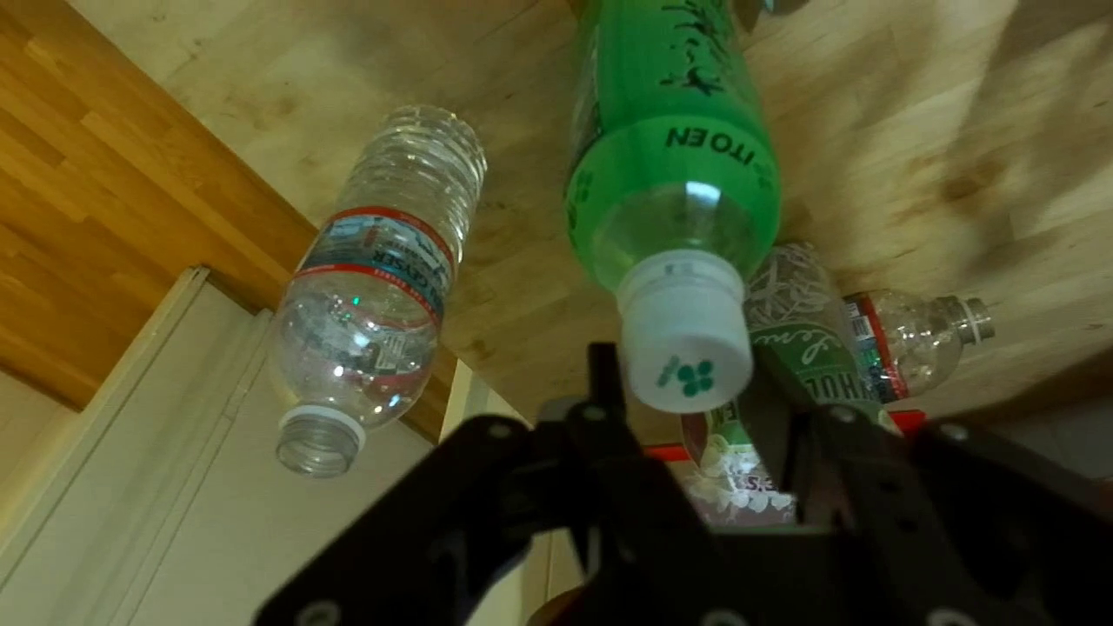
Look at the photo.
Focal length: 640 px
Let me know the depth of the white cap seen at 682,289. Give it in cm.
Roughly 15 centimetres.

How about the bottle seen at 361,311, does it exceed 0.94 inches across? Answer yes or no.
Yes.

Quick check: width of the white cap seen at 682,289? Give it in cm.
Roughly 3 centimetres.

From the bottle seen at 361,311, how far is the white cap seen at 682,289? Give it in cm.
Roughly 13 centimetres.

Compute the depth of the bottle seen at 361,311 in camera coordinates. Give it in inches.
Roughly 9 inches.

